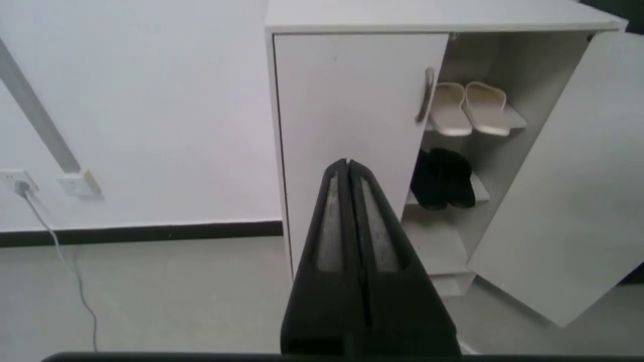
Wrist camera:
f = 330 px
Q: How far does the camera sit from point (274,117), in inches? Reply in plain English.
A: Point (274,117) is at a depth of 20 in.
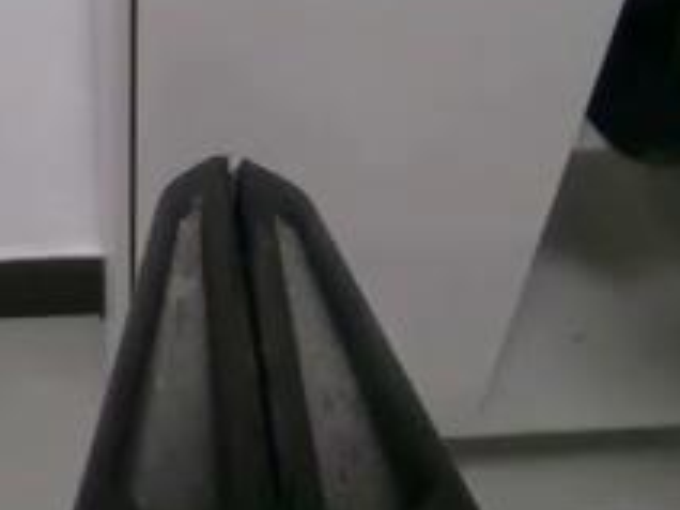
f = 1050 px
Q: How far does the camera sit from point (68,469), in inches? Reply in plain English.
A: Point (68,469) is at a depth of 36 in.
